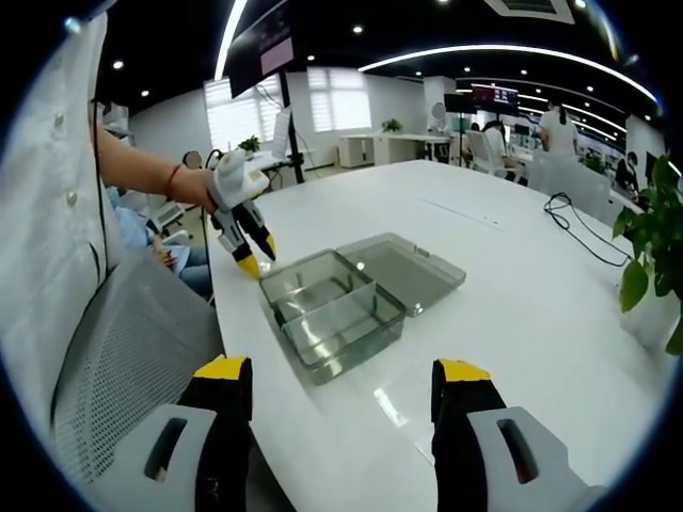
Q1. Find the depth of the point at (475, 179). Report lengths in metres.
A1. I'd estimate 0.801 m.

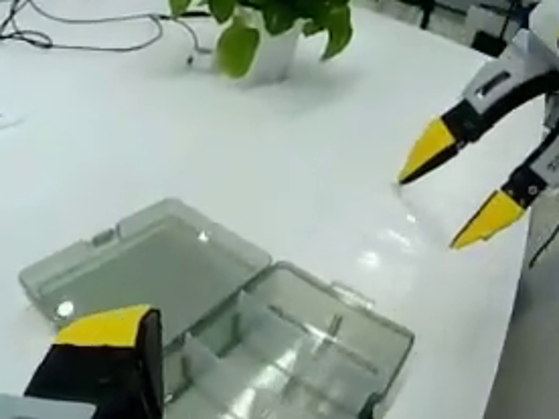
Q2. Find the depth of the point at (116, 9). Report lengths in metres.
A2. I'd estimate 0.922 m.

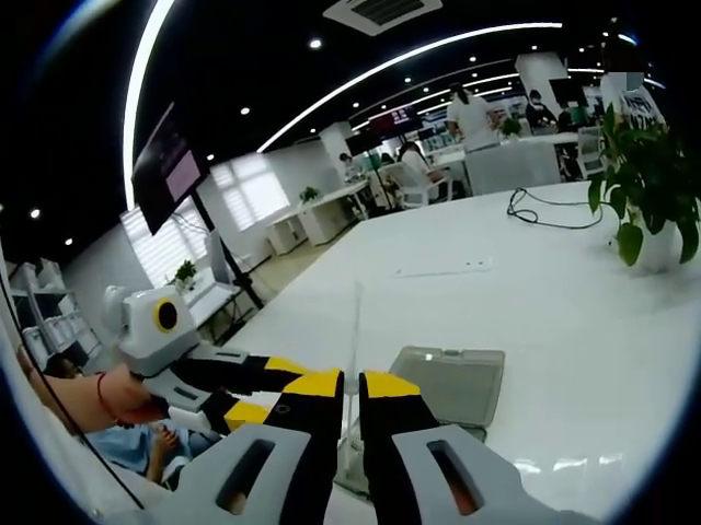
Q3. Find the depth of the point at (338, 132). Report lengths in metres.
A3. I'd estimate 5.047 m.

